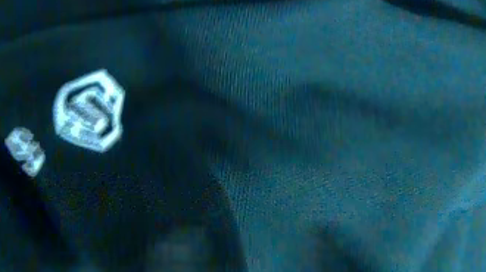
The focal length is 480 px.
Input: Compare the depth of the small white label at 90,97 and the fabric. Which is farther?
Output: fabric
Input: Calculate the distance from the small white label at 90,97 to the fabric at 391,155. Use centimeters. Round it.
Output: 9
